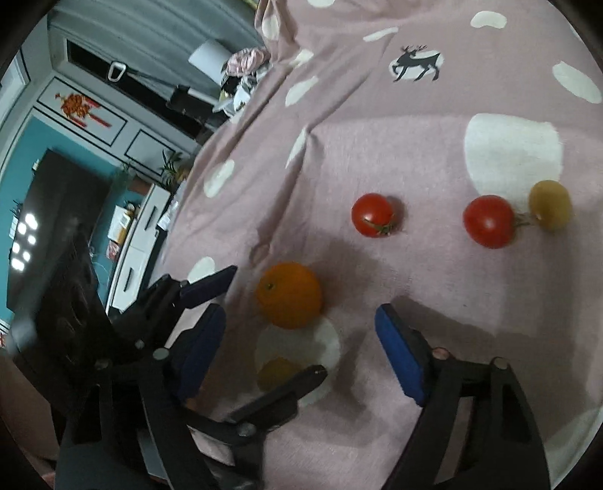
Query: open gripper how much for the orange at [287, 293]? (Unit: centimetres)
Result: 3.8 centimetres wide.
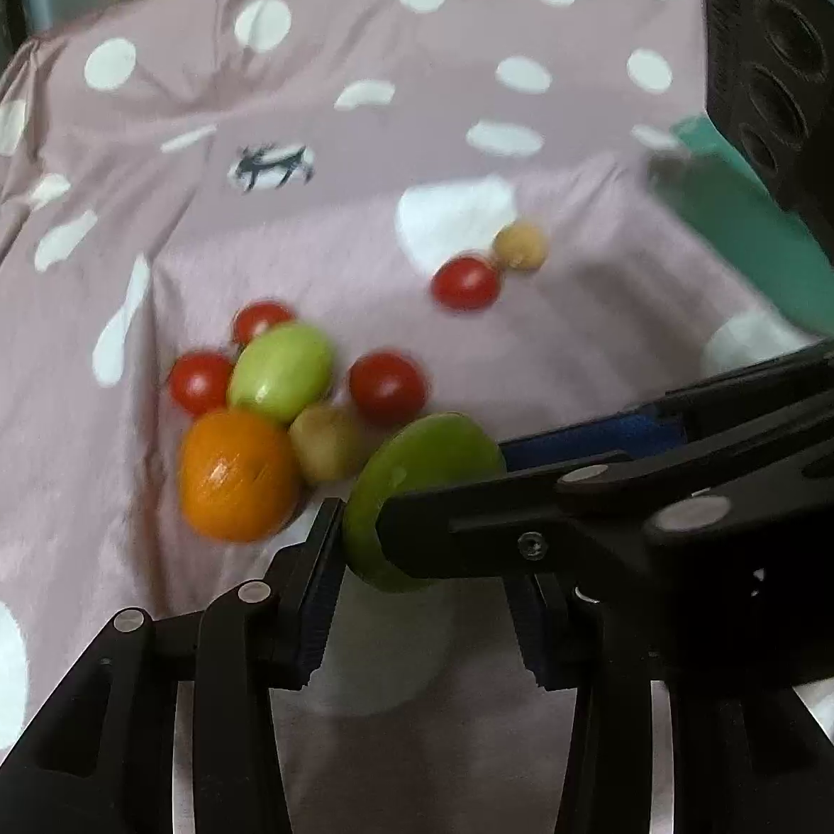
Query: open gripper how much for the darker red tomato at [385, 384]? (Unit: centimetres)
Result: 2.8 centimetres wide.
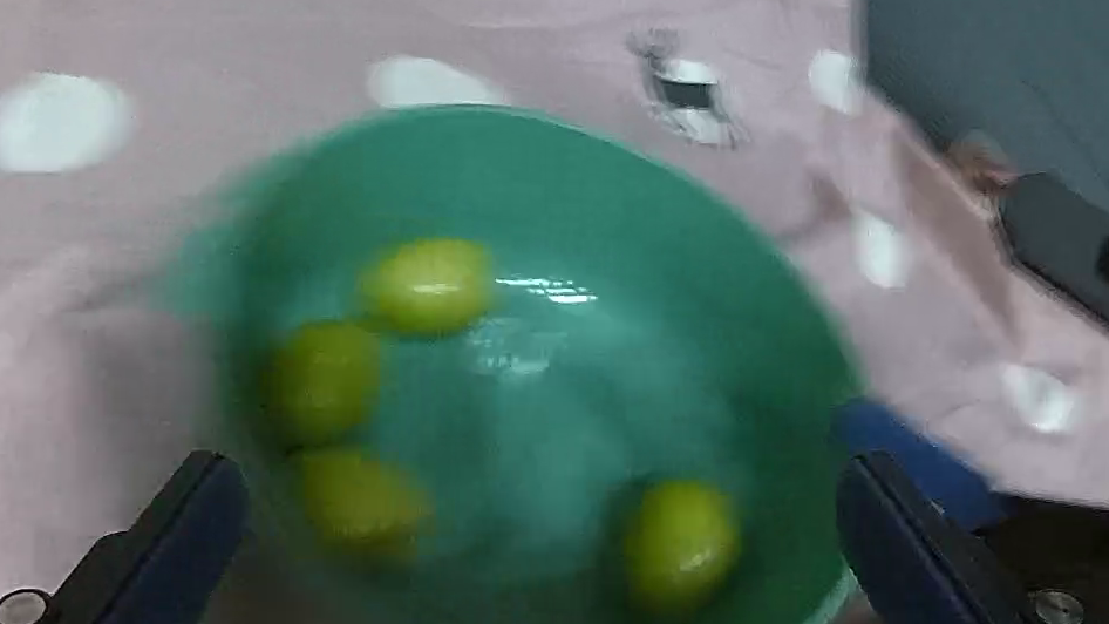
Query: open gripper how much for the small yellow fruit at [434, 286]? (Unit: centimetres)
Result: 3.5 centimetres wide.
